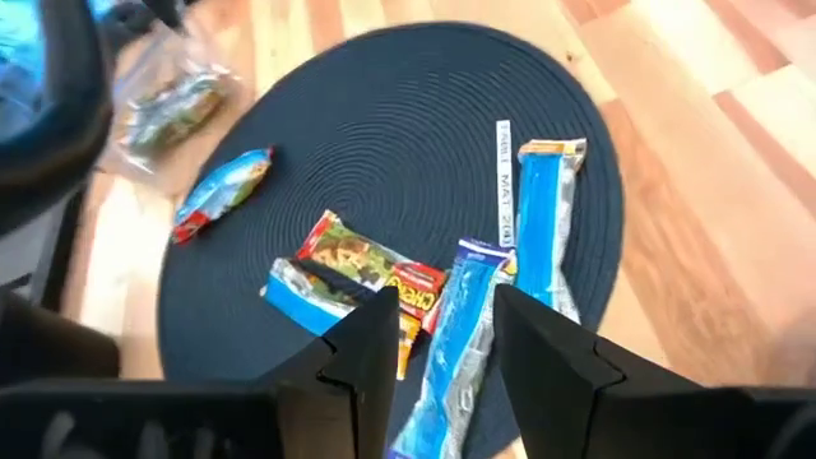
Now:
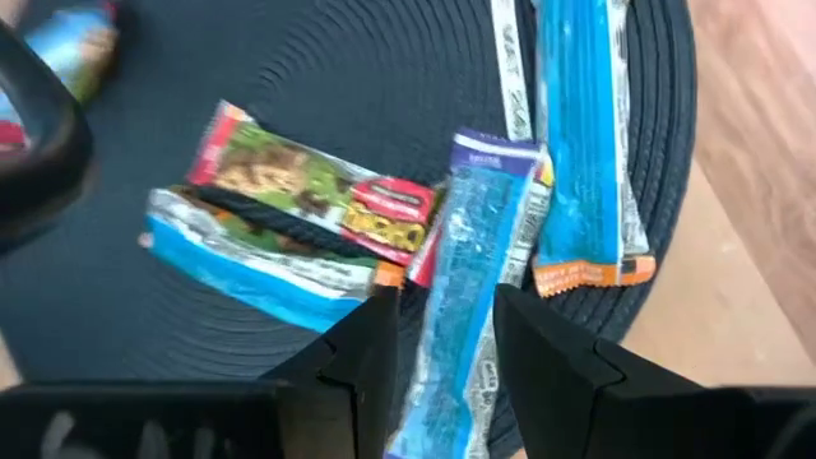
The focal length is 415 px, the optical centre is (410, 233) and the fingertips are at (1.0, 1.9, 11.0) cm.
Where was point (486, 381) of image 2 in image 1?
[463, 403]
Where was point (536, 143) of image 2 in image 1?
[509, 247]
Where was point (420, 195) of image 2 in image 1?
[434, 275]
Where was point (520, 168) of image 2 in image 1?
[494, 262]
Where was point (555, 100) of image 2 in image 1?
[524, 221]
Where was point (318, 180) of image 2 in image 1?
[373, 260]
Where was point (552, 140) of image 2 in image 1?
[519, 247]
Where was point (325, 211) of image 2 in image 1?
[376, 280]
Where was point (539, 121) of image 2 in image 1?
[516, 235]
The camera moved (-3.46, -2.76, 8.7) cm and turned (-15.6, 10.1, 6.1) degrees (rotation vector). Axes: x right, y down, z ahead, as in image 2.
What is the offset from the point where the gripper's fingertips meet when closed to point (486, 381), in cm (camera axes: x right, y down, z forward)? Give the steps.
In image 1: (463, 403)
Lens distortion: small
With the camera's turn undone = (463, 403) rotated by (15.6, -10.1, -6.1) degrees = (399, 278)
Shift in y = 278 − 381 = -103 px
Pixels from centre = 278 − 233 = 45 px
Depth = (focal length × move down − pixels from centre × move ahead) / shift = (415 × (-2.76) − 45 × 8.7) / (-103) = (-1145.4 − 391.5) / (-103) = -1536.9 / (-103) = 14.9 cm
Right of the camera = (x − centre x) × depth / focal length = (486 − 410) × 14.9 / 415 = 2.7 cm
Down from the camera = (y − centre y) × depth / focal length = (381 − 233) × 14.9 / 415 = 5.3 cm
Offset = (right, down, depth) − fingertips = (2.7, 5.3, 14.9) − (1.0, 1.9, 11.0) = (1.7, 3.4, 3.9) cm
Between the fingers? no
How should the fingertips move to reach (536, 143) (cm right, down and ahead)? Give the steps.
In image 1: (509, 247)
Lens distortion: small
With the camera's turn undone = (509, 247) rotated by (15.6, -10.1, -6.1) degrees = (430, 126)
Shift in x = 430 − 536 = -106 px
Pixels from centre = 430 − 410 = 20 px
Depth = (focal length × move right − pixels from centre × move ahead) / shift = (415 × (-3.46) − 20 × 8.7) / (-106) = (-1435.9 − 174) / (-106) = -1609.9 / (-106) = 15.2 cm
Right of the camera = (x − centre x) × depth / focal length = (536 − 410) × 15.2 / 415 = 4.6 cm
Down from the camera = (y − centre y) × depth / focal length = (143 − 233) × 15.2 / 415 = -3.3 cm
Offset = (right, down, depth) − fingertips = (4.6, -3.3, 15.2) − (1.0, 1.9, 11.0) = (3.6, -5.2, 4.2) cm
Between the fingers? no
